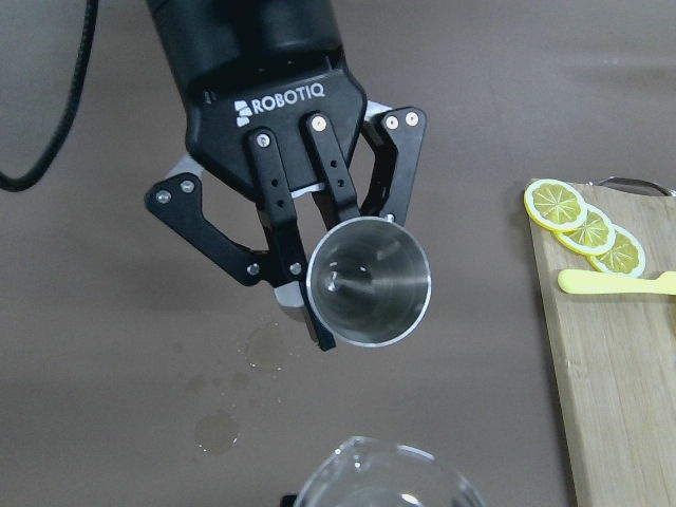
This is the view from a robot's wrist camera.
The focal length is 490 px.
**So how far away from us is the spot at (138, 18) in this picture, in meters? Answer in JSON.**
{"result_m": 0.509}

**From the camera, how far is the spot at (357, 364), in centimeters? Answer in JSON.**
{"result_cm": 38.2}

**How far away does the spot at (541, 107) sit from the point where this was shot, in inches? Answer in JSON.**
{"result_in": 21.4}

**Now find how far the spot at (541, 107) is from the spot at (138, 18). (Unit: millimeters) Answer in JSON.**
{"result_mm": 443}

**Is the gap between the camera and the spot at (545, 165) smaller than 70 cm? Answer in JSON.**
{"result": true}

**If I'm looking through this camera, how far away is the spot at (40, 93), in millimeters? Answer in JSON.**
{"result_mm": 449}

